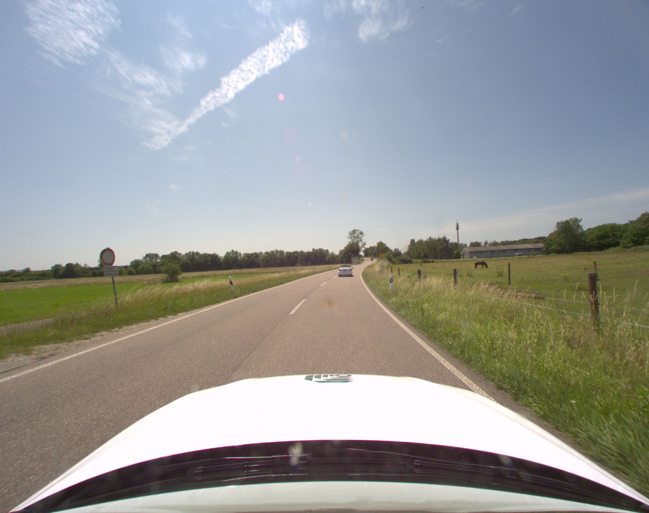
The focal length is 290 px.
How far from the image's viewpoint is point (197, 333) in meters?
6.65

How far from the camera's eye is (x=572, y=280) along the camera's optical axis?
19365 mm

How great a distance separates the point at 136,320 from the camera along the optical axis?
8537mm

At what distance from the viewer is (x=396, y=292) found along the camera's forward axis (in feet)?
46.1

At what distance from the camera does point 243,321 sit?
797 cm

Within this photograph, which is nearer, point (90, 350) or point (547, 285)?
point (90, 350)

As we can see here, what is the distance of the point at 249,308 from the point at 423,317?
6.17 m

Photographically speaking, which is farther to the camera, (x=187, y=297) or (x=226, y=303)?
(x=187, y=297)

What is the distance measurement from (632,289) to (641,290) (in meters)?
0.51

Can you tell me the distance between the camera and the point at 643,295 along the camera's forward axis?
39.1 feet

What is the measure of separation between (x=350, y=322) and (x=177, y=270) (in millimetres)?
54631

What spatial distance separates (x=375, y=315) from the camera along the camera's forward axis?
343 inches

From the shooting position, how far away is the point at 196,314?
930cm

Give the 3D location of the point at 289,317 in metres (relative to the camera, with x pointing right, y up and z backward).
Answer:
(-1.05, -1.80, -8.54)

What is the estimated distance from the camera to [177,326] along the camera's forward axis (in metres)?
7.41

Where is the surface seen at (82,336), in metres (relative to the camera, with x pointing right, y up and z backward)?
(-5.72, -1.85, -6.75)

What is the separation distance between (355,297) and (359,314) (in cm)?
470

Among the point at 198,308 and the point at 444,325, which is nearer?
the point at 444,325

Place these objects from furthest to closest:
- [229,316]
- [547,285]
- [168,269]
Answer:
[168,269]
[547,285]
[229,316]

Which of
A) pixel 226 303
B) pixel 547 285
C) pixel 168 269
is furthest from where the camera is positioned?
pixel 168 269

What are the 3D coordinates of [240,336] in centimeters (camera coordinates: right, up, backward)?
(-186, -174, -632)

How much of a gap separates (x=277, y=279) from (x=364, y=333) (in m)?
21.6

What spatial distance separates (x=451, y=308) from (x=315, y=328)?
4.23 meters
